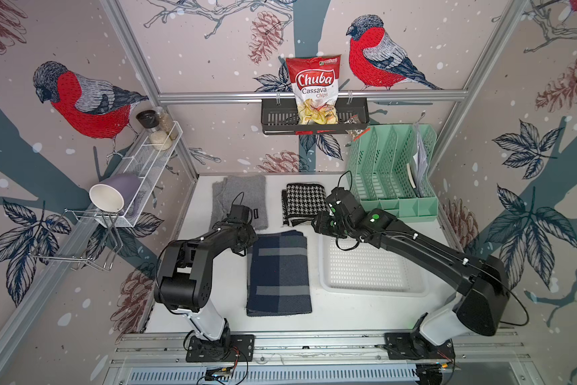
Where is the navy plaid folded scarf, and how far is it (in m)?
(279, 285), 0.857 m
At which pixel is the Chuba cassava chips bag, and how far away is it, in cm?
(317, 101), 86.6 cm
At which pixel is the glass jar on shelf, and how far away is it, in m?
(165, 122), 0.865 m
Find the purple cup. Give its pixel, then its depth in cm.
(111, 194), 62.1 cm
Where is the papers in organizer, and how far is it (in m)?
(416, 170), 0.942 m
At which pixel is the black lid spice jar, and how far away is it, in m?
(150, 119), 0.793 m
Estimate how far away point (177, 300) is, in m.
0.472
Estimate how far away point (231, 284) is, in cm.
87.7
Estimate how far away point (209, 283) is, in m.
0.517
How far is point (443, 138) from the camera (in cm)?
108.2
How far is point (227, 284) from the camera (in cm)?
87.7
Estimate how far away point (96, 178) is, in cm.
70.8
